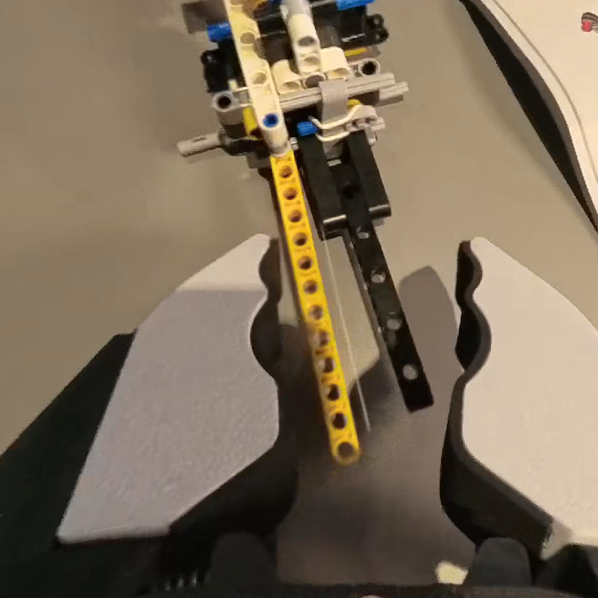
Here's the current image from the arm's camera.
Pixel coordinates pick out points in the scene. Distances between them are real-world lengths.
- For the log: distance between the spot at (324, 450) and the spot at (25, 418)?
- Approximately 3.8 inches.
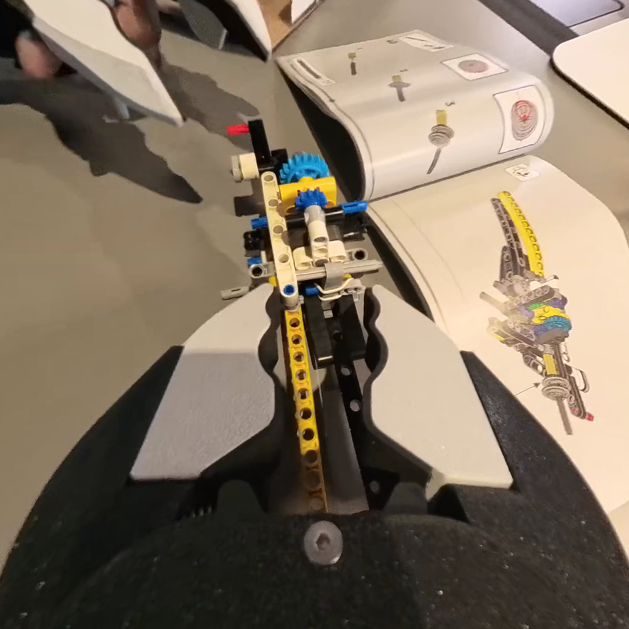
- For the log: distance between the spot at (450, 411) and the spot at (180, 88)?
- Approximately 11.3 inches.
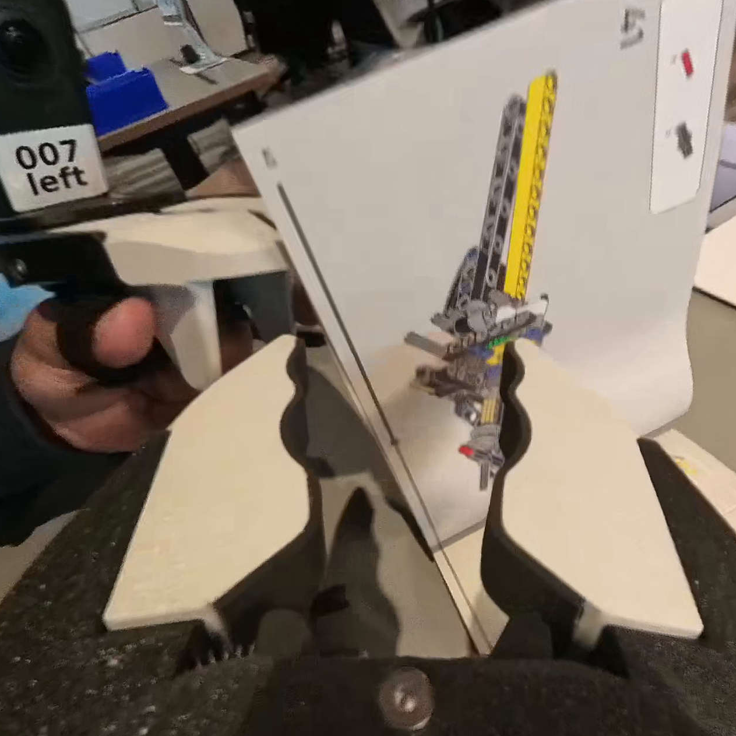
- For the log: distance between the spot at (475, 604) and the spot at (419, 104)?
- Approximately 6.8 inches.
